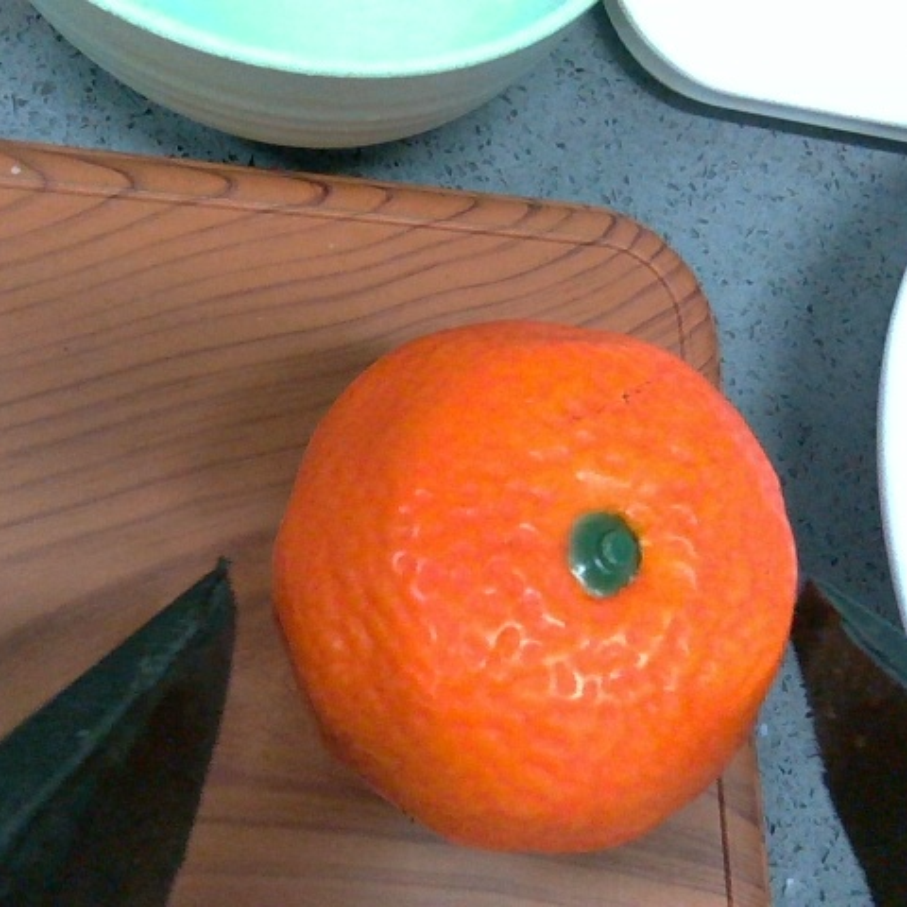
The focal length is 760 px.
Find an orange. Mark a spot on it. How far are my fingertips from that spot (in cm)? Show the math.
Where the fingertips would meet: at (512, 601), depth ≈ 10.2 cm
Orange: at (535, 577), depth ≈ 7.8 cm
Ahead = object depth − fingertip depth = 7.8 − 10.2 = -2.4 cm
Right of the fingertips ≈ 0.0 cm
Down from the fingertips ≈ -0.7 cm
Distance = √(ahead² + right² + down²) = √((-2.4)² + 0.0² + (-0.7)²) = 2.5 cm
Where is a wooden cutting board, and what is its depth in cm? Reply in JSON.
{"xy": [42, 418], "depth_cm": 13.7}
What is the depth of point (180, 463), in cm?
14.1
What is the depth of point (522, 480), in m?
0.080
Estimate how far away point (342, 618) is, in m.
0.082
